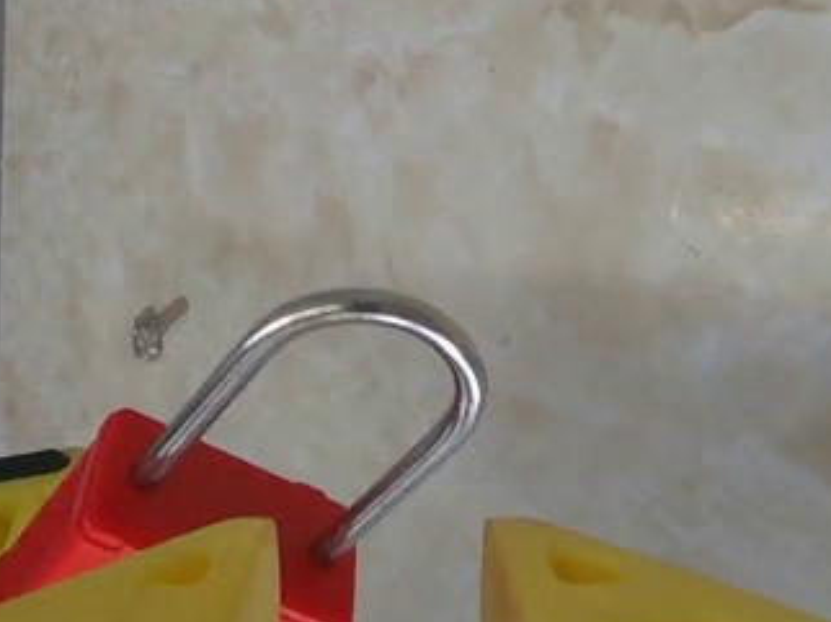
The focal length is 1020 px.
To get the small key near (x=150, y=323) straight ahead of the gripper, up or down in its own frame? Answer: down
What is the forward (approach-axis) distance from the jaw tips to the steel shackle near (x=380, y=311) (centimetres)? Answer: around 2.6 centimetres
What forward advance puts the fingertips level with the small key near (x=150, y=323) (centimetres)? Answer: around 34.3 centimetres
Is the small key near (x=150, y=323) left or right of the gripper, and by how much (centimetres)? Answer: left: 10.6 centimetres
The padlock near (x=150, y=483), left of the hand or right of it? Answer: left
